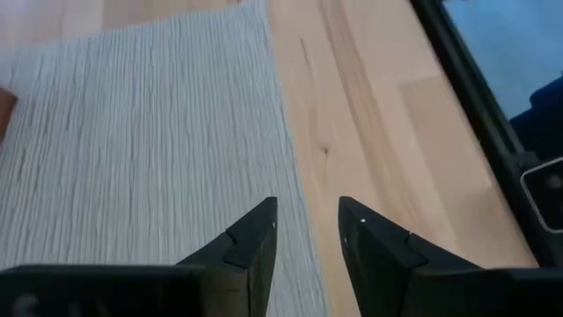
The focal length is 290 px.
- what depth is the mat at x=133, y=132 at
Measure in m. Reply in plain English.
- The distance between the lens and the mat at x=133, y=132 is 0.251 metres.
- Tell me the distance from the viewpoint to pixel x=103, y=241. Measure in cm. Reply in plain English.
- The distance from the camera to pixel x=103, y=241 is 21.4 centimetres.
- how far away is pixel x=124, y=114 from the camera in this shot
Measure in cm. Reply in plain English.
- The range from the camera to pixel x=124, y=114 is 25.8 centimetres.
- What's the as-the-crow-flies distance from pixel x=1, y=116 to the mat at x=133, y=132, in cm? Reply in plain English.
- Pixel x=1, y=116 and the mat at x=133, y=132 are 12.0 centimetres apart.
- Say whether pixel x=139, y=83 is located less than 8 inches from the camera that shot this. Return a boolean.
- False
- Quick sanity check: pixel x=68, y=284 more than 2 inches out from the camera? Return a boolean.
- False
